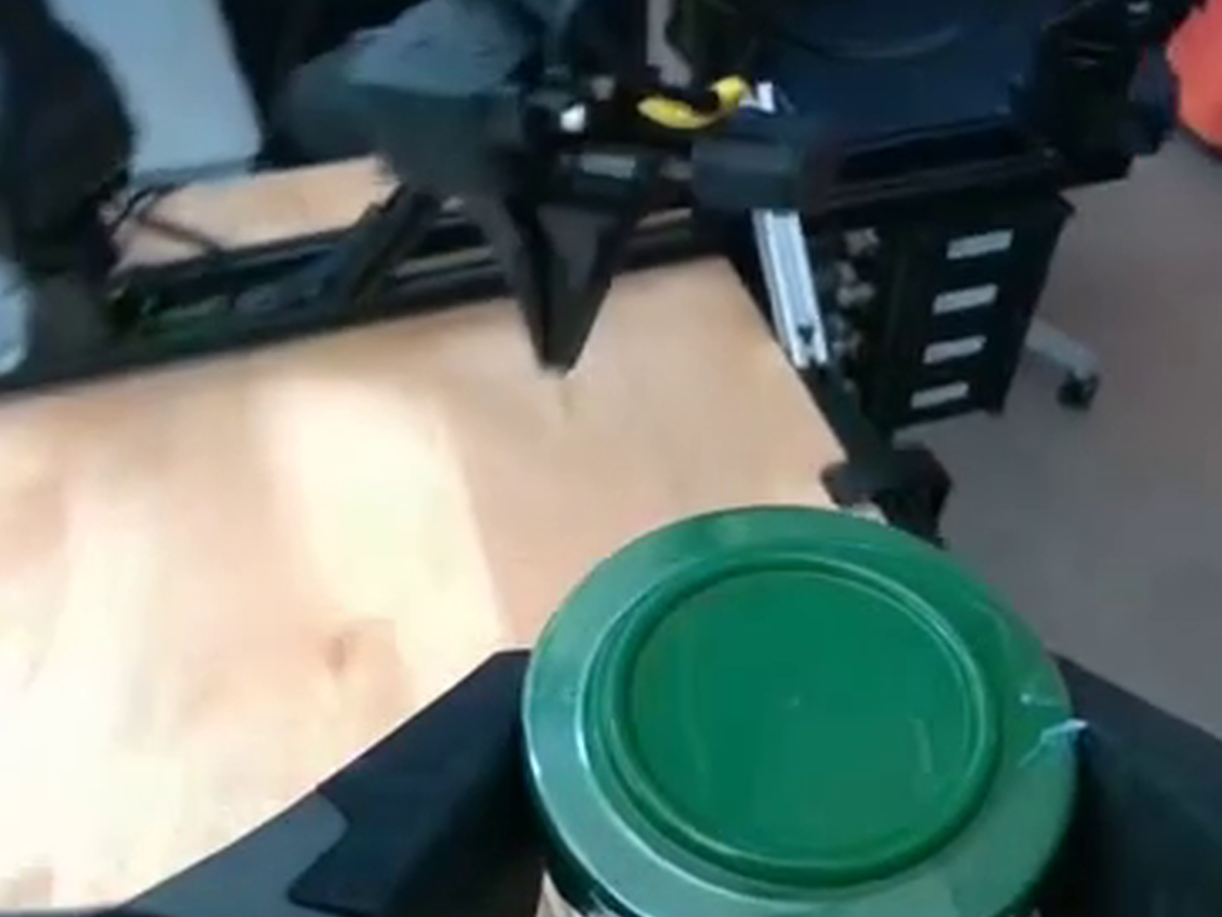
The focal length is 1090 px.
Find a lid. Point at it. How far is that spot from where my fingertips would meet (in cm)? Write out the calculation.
Where the fingertips would meet: at (774, 719), depth ≈ 11.0 cm
Lid: at (793, 700), depth ≈ 9.0 cm
Forward = object depth - fingertip depth = 9.0 - 11.0 = -2.0 cm
Right of the fingertips ≈ 0.0 cm
Down from the fingertips ≈ -0.5 cm
Straight-line distance = sqrt(forward^2 + right^2 + down^2) = sqrt((-2.0)^2 + 0.0^2 + (-0.5)^2) = 2.1 cm
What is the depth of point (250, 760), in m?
0.44
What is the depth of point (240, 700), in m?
0.46
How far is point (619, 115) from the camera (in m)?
0.34
